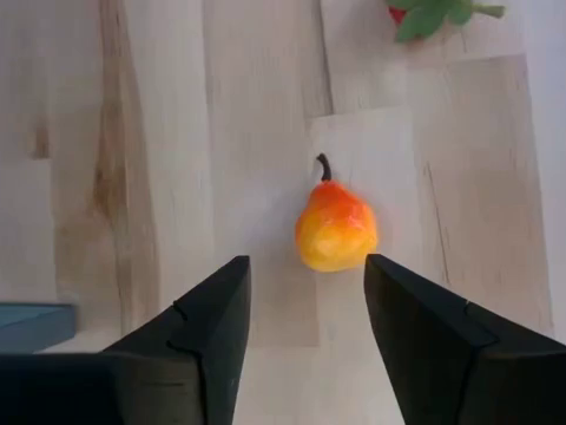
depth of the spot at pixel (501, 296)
0.15 metres
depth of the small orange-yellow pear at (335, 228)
0.14 metres
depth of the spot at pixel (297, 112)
0.17 metres
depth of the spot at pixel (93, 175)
0.19 metres
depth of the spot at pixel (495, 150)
0.15 metres
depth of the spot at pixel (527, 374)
0.05 metres
